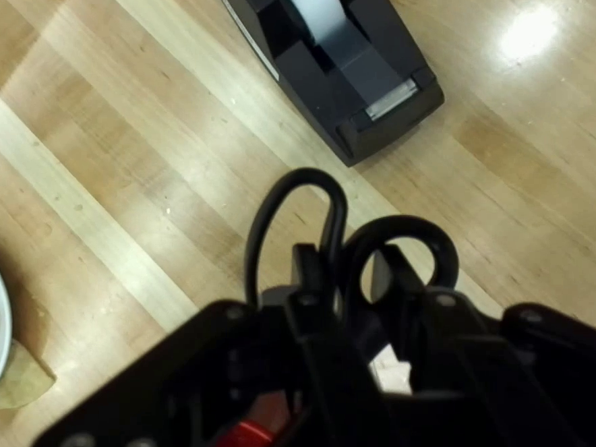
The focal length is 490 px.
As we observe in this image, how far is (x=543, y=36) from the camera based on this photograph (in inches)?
11.70

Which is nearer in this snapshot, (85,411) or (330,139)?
(85,411)

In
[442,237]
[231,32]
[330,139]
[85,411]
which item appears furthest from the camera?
[231,32]

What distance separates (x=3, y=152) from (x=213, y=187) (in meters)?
0.158

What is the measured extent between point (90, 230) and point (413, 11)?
0.822 ft

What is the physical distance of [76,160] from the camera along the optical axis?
33.0cm

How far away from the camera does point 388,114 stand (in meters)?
0.238

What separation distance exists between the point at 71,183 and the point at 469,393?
30.9cm

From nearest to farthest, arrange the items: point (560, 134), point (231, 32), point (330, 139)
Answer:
point (330, 139)
point (560, 134)
point (231, 32)

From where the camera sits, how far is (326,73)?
10.30 inches

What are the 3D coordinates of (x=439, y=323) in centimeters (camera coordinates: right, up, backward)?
(3.3, -2.4, -11.9)

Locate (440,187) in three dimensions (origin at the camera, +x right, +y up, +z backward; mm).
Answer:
(84, 22, -302)

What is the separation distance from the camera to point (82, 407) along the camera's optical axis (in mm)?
85

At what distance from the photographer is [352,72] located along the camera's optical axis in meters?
0.247

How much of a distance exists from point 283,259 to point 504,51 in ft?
0.588

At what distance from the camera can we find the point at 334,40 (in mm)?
256

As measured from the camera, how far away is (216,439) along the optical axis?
11.0 centimetres

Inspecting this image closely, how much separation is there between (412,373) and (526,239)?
19.1cm

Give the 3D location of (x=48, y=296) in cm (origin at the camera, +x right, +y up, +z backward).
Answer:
(-17.3, -5.1, -33.1)

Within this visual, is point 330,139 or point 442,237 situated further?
point 330,139

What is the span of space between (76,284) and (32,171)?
0.086 metres

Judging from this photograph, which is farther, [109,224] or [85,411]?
[109,224]

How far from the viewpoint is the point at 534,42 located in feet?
0.976
